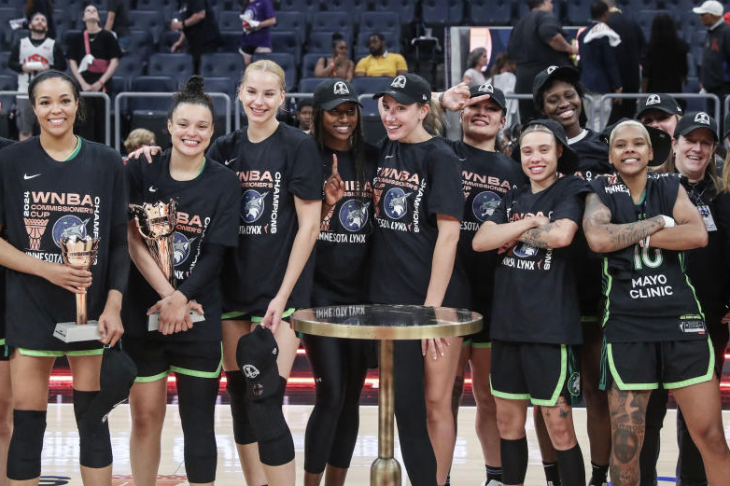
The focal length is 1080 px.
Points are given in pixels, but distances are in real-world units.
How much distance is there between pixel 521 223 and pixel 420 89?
0.69m

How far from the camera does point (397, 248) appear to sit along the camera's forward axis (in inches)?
171

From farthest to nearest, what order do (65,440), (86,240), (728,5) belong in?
(728,5) > (65,440) > (86,240)

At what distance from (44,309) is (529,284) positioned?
1.82m

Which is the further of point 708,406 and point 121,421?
point 121,421

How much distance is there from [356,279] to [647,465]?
1.42 meters

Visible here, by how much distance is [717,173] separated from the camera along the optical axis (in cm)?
452

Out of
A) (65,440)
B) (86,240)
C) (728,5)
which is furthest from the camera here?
(728,5)

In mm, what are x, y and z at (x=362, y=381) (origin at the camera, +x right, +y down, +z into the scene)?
(-10, 581, 4519)

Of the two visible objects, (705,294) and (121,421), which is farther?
(121,421)

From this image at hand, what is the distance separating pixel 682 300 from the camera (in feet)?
13.2

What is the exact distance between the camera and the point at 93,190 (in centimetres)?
399

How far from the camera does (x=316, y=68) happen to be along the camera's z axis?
37.7 ft

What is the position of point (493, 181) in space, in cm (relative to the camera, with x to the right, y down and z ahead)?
(55, -26, 459)

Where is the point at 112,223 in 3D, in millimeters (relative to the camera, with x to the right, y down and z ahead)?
(-940, -73, 4047)

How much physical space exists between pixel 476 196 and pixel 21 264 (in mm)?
1854

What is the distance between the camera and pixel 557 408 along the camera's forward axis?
13.6ft

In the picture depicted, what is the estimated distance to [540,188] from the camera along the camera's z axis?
4314 mm

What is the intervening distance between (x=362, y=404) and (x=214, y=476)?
2522 mm

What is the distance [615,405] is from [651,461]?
0.54 metres

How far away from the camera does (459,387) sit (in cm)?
484

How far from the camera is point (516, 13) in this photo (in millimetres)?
13277

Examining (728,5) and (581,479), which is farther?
(728,5)
